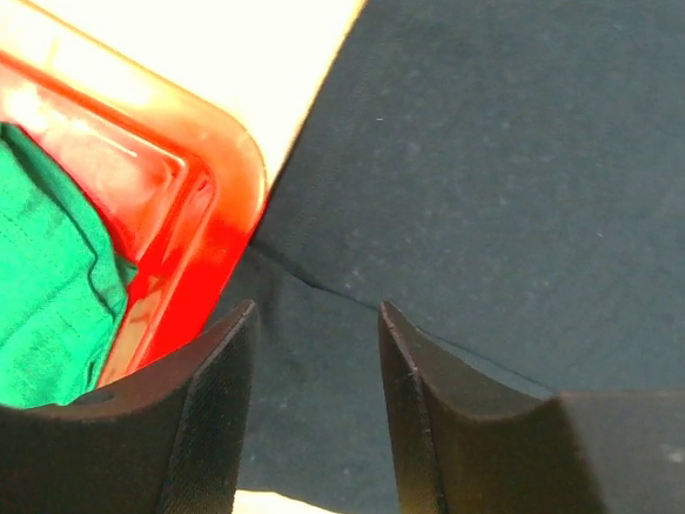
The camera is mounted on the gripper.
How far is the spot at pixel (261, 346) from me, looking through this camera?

0.21 m.

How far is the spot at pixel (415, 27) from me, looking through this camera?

0.20 m.

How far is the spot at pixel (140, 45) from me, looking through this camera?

0.17 m.

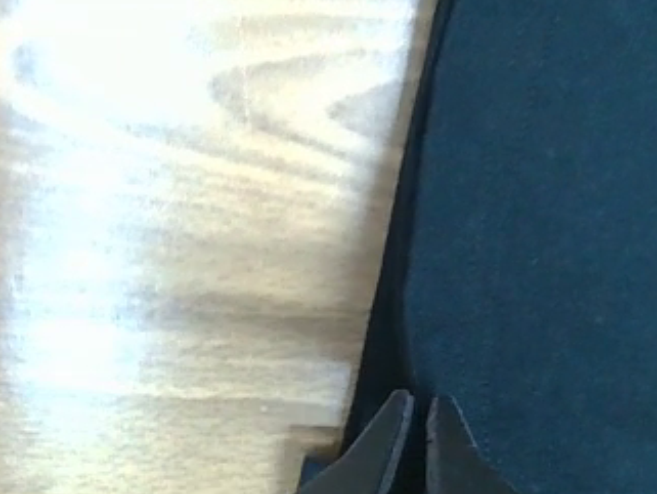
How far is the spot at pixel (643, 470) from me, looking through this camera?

0.18 m.

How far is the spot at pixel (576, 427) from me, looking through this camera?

0.18 m.

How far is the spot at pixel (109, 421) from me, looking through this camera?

0.18 m.

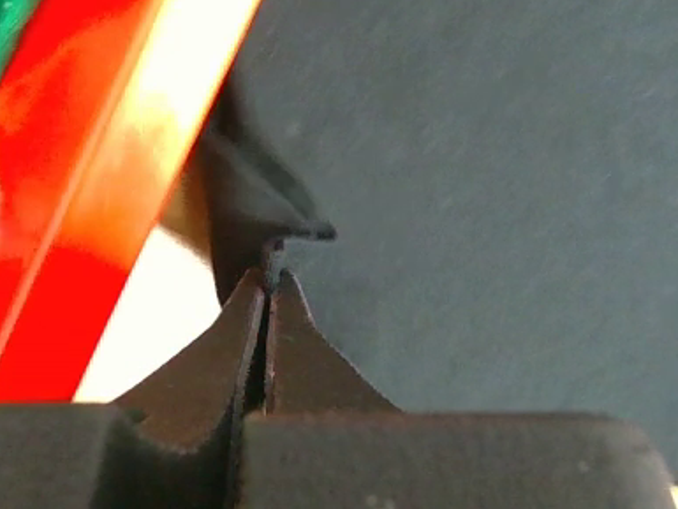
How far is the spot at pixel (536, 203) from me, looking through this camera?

0.22 m.

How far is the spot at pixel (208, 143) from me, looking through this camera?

0.18 m.

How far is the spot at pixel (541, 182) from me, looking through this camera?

0.22 m.

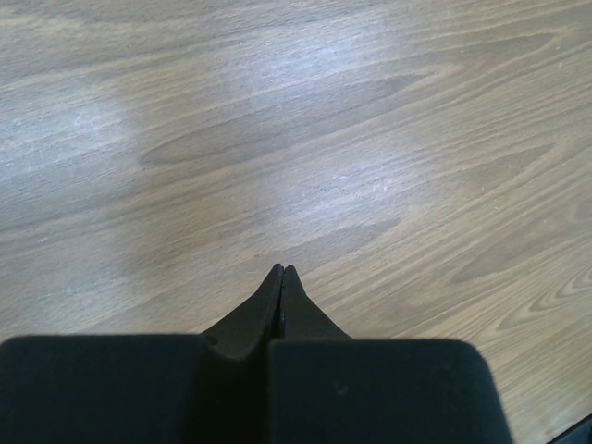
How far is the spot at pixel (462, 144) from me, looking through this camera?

0.23 m.

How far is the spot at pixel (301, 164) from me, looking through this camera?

0.20 m.

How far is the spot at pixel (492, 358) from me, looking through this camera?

0.30 m.

